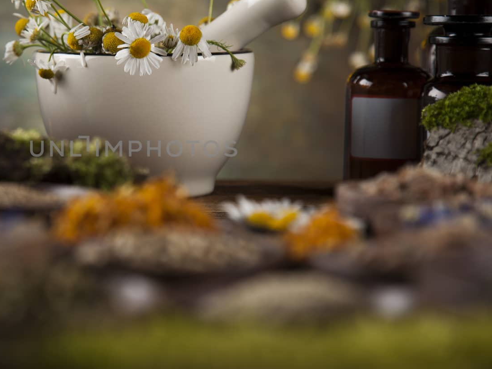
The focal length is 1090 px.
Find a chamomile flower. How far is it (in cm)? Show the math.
Location: (267, 213)
Opposite edges: (220, 207), (309, 218)
Span in the image = √((309 − 220)² + (218 − 207)²) = 90 px
Actual span ≈ 3.9 cm
Distance from the camera = focal length × actual span / span in the image = 1090 × 3.9 / 90 = 47.2 cm
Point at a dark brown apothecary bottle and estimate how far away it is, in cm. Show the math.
Location: (385, 102)
Opposite edges: (372, 176), (398, 12)
Span in the image = √((398 − 372)² + (176 − 12)²) = 166 px
Actual span ≈ 9.1 cm
Distance from the camera = focal length × actual span / span in the image = 1090 × 9.1 / 166 = 59.8 cm
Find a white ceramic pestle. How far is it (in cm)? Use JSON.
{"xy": [259, 10], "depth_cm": 61.2}
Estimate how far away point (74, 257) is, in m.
0.417
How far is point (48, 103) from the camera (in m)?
0.604
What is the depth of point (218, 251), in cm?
41.3
